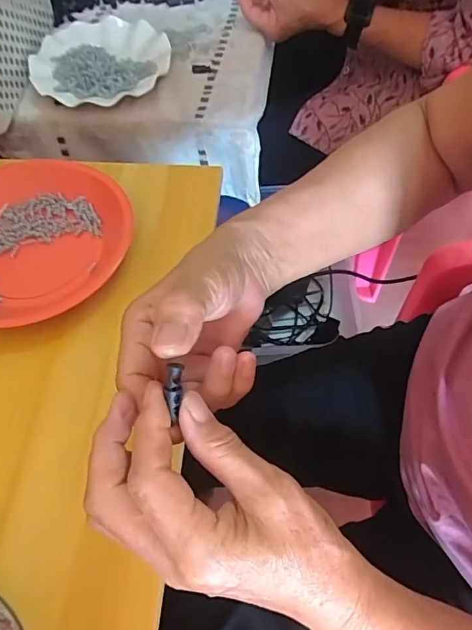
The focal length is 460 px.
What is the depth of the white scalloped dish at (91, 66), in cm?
62.6
